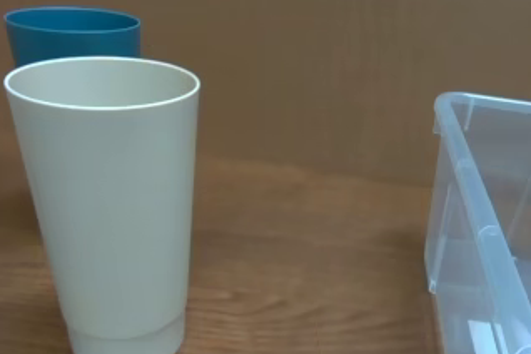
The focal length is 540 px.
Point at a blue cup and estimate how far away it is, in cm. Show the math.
Location: (52, 32)
Opposite edges: (8, 38), (140, 28)
Apparent span = sqrt((140 - 8)^2 + (38 - 28)^2) = 132 px
Physical span ≈ 8.4 cm
Distance = focal length * physical span / apparent span = 540 * 8.4 / 132 = 34.4 cm
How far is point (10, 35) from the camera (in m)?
0.36
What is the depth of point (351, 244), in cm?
48.2
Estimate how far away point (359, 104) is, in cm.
57.7
